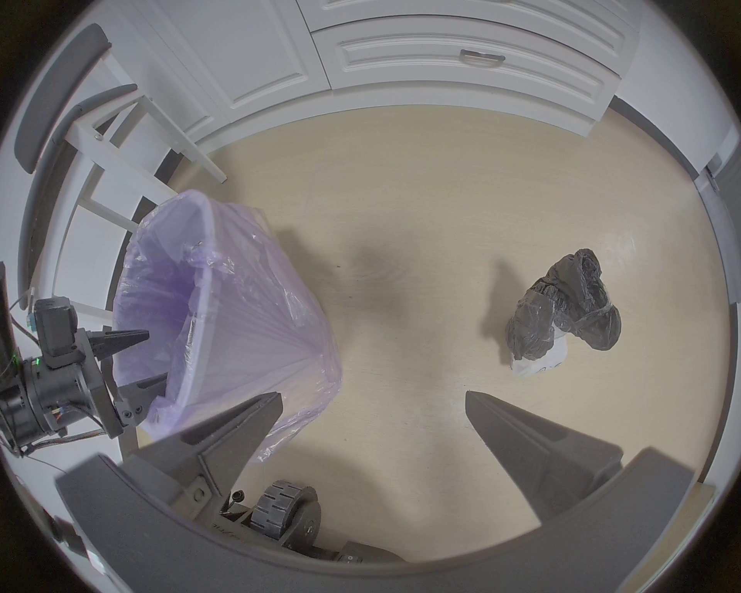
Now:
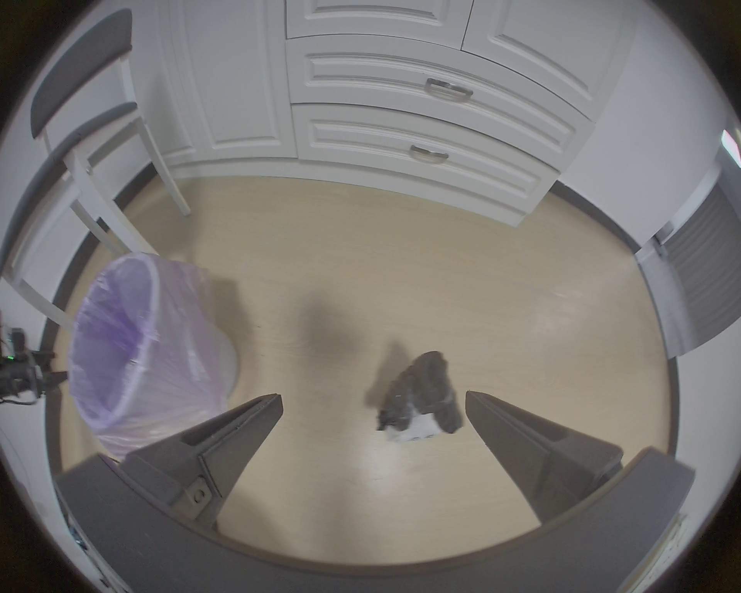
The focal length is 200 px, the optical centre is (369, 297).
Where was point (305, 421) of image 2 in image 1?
[411, 365]
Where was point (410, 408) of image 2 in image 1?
[552, 327]
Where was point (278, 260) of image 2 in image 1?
[341, 192]
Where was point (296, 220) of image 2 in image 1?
[349, 150]
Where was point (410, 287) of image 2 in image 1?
[501, 199]
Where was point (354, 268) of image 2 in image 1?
[433, 185]
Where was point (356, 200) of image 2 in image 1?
[410, 118]
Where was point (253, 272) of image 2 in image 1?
[315, 211]
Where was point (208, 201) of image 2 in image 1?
[243, 161]
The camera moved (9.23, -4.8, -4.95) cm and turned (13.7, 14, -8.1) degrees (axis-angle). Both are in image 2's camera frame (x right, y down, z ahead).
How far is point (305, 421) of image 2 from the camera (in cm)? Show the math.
Match in image 1: (411, 365)
Lens distortion: too large to triangulate
Depth ≈ 31.6 cm
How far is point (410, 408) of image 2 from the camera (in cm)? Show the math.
Match in image 1: (552, 327)
Lens distortion: too large to triangulate
Depth ≈ 24.8 cm
